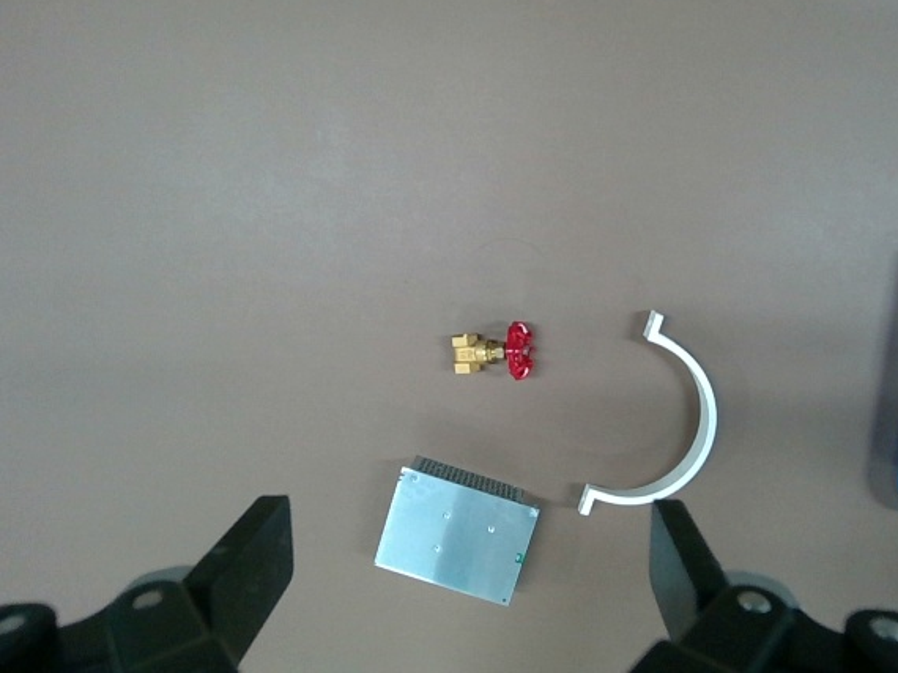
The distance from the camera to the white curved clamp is 21.9 inches.
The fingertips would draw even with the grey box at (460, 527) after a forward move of 14.7 inches.
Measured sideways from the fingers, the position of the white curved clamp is 6.9 inches right.
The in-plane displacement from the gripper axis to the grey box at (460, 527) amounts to 1.3 inches left and 6.9 inches down.
